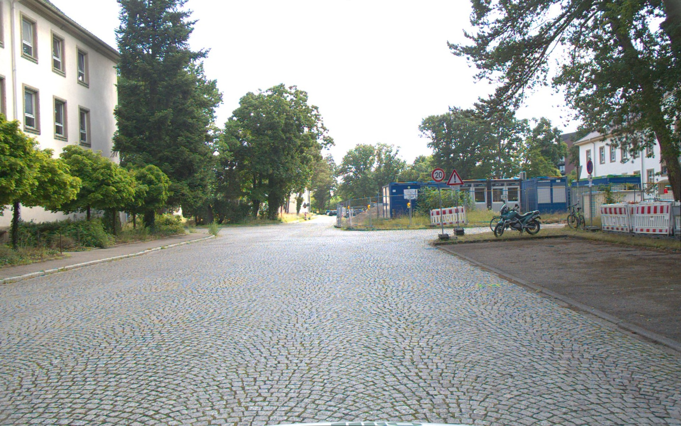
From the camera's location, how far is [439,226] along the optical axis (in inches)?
1355

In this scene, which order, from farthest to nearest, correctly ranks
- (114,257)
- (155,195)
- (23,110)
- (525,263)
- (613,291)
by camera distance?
(155,195) → (23,110) → (114,257) → (525,263) → (613,291)

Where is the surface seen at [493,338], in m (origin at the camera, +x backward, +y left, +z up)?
(-6.77, -1.74, -1.45)

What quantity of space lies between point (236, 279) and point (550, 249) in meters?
10.8

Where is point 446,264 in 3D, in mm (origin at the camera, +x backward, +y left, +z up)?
(-15837, -2777, -1455)

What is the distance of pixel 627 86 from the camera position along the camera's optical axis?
2050 cm

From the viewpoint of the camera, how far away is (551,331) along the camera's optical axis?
716 centimetres

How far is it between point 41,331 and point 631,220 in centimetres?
2005

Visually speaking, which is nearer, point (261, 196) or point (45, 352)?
point (45, 352)

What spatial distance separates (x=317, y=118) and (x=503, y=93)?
50239 mm

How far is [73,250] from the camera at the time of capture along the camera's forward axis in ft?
82.2

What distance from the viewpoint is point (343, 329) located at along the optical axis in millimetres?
7216

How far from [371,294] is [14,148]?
12.0m

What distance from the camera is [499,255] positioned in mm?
17458

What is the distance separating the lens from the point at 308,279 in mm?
12409

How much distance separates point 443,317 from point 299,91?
234ft

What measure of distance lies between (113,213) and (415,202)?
2059cm

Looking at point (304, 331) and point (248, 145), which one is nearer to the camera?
point (304, 331)

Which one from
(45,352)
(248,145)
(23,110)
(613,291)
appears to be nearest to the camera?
(45,352)

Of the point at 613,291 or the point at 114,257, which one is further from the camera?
the point at 114,257

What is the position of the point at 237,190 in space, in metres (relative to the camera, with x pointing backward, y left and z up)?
(-71.80, 13.57, 2.29)

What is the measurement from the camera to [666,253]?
1529 cm

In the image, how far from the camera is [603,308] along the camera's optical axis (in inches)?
342
